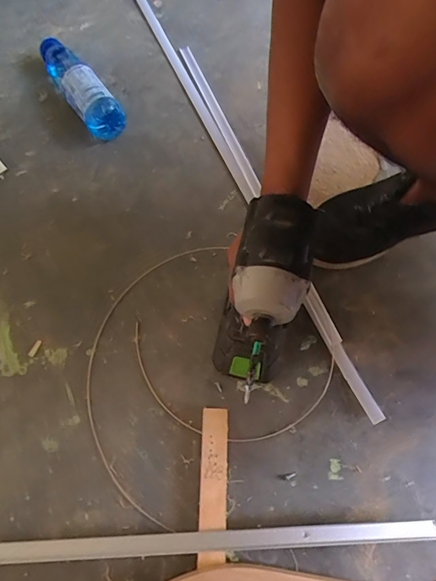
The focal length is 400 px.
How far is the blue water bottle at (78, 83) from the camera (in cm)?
64.6
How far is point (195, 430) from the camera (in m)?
0.50
